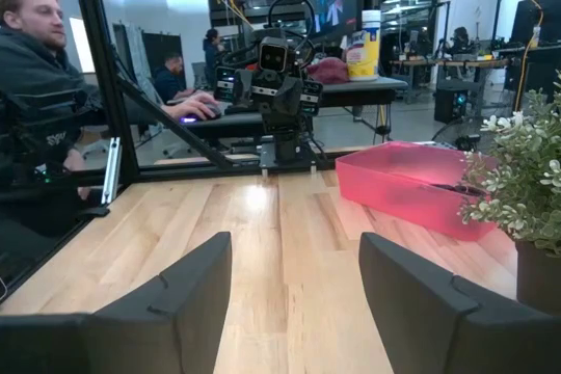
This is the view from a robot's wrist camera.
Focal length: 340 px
(1) The gripper tips — how far from the small potted plant?
[A] 21.9 cm
[B] 47.8 cm
[C] 104.2 cm
Solution: A
